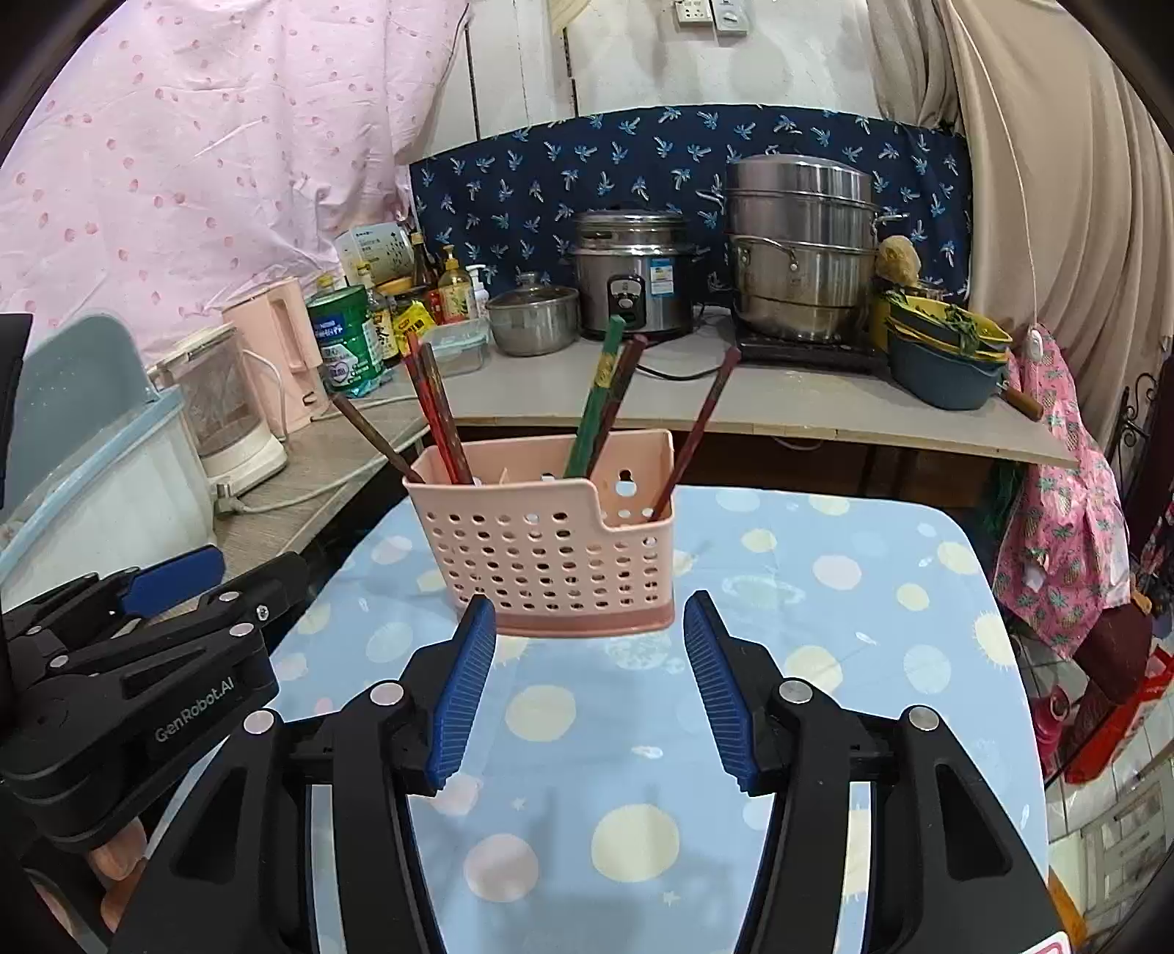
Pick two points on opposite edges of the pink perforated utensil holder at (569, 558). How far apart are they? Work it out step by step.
Physical size: about 16.0 cm
Edge pixels: (536, 436), (549, 635)
Size in pixels = sqrt((549 - 536)^2 + (635 - 436)^2) = 199 px
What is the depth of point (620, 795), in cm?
24.2
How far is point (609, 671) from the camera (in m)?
0.325
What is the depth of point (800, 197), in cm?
53.8
